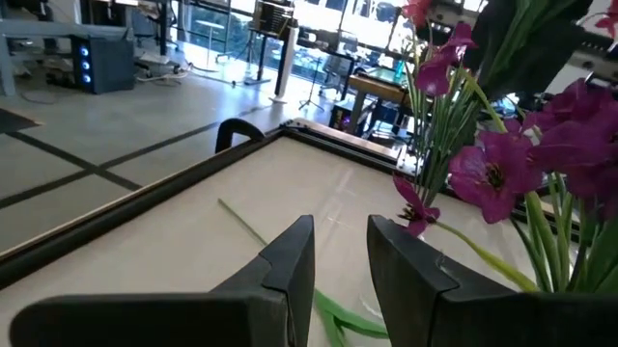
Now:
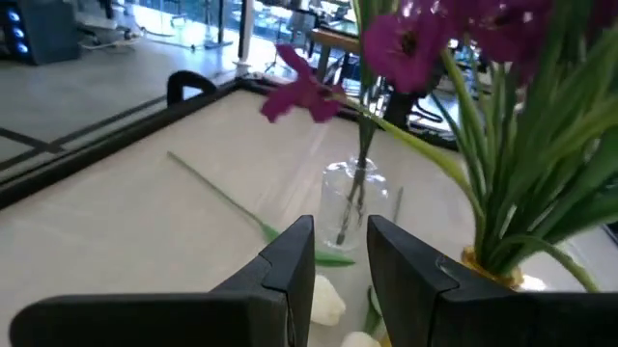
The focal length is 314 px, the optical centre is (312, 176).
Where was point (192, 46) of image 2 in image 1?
[233, 82]
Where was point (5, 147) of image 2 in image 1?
[58, 167]
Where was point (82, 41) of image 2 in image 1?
[137, 74]
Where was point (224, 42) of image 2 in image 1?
[263, 80]
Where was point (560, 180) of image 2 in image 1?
out of view
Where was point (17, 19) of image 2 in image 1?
[87, 54]
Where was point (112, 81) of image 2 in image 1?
[158, 111]
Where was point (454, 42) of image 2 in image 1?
moved
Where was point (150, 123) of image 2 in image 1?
[203, 170]
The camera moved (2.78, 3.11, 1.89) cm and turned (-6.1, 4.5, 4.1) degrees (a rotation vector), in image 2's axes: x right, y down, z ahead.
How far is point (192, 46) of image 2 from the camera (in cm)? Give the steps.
In image 1: (233, 82)
Lens distortion: small
Without the rotation = (233, 82) rotated by (6.1, -4.5, -4.1) degrees = (194, 49)
Shift in y = 49 - 46 = 3 px, too small to triangulate
Depth by eye ≈ 398.0 cm
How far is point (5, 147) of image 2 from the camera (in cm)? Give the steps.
In image 1: (58, 167)
Lens distortion: small
Without the rotation = (58, 167) rotated by (6.1, -4.5, -4.1) degrees = (11, 152)
Shift in x = 11 - 5 = 6 px, too small to triangulate
Depth by eye ≈ 164.8 cm
